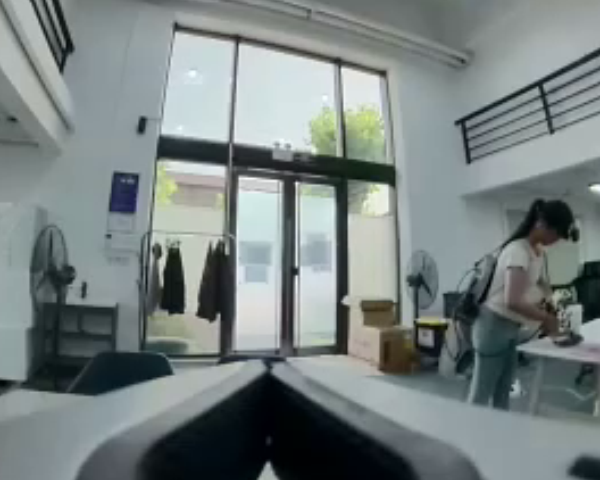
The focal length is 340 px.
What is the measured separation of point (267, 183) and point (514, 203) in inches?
179.69

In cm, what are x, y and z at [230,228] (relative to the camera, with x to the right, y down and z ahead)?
(-82.0, -12.7, 400.4)

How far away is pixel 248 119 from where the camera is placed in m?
4.212

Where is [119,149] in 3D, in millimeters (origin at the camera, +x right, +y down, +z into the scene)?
(-1942, -951, 3294)

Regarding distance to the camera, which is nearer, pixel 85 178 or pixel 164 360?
pixel 164 360

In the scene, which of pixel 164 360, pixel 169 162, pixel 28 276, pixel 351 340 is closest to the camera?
pixel 164 360

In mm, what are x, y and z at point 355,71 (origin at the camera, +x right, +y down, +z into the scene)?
(934, -2689, 5085)

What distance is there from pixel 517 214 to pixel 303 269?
4292 millimetres

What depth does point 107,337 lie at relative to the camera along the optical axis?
2.999 m

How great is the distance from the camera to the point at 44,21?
2326 mm

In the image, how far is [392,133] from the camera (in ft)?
16.825

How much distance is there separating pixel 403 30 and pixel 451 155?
2122mm

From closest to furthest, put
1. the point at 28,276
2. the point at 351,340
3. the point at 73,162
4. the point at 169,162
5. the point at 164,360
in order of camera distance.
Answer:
the point at 164,360
the point at 28,276
the point at 73,162
the point at 169,162
the point at 351,340

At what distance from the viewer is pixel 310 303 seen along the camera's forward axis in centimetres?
441.3

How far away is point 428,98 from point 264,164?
307.8 cm

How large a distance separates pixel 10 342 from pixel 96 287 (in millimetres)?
971

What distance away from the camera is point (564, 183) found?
14.918 feet

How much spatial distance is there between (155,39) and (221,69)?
0.948 metres

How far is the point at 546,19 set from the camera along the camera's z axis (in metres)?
3.722

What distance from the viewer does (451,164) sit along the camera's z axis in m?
5.215

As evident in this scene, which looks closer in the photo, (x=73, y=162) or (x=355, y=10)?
(x=73, y=162)

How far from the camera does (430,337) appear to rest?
3.969 m

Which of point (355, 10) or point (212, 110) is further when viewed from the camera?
point (355, 10)
